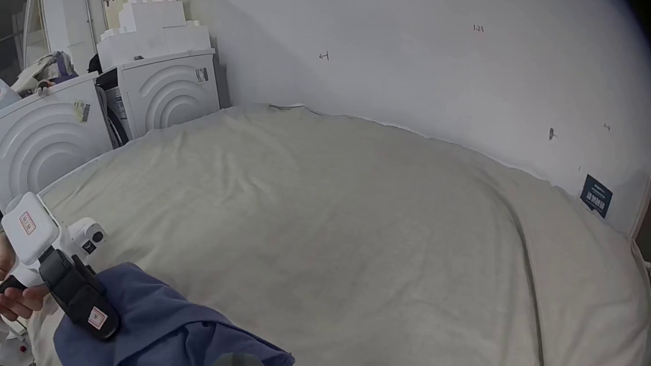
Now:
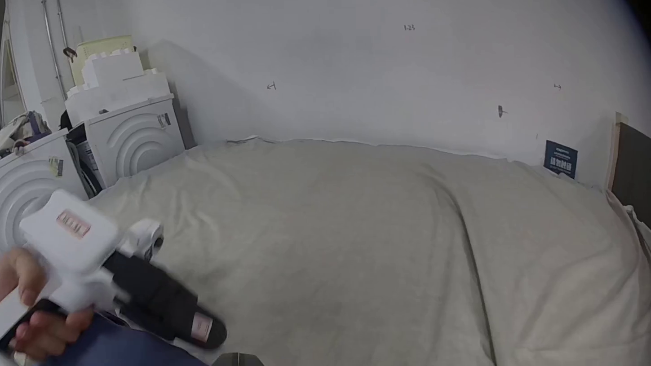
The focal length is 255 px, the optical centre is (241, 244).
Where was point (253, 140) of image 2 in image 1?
[298, 109]
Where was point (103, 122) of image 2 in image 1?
[137, 69]
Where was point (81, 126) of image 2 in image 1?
[112, 71]
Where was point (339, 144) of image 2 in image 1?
[392, 129]
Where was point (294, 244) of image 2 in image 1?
[368, 232]
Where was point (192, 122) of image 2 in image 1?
[230, 82]
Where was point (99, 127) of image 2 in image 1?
[132, 74]
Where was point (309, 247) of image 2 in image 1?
[384, 238]
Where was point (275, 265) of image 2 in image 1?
[351, 253]
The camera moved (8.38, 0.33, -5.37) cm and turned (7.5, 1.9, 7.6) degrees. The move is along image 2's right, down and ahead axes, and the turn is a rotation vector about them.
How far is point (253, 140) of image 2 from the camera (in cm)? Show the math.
Same point in image 1: (298, 109)
Lens distortion: too large to triangulate
Depth: about 107.7 cm
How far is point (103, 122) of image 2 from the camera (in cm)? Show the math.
Same point in image 1: (137, 69)
Lens distortion: too large to triangulate
Depth: about 101.2 cm
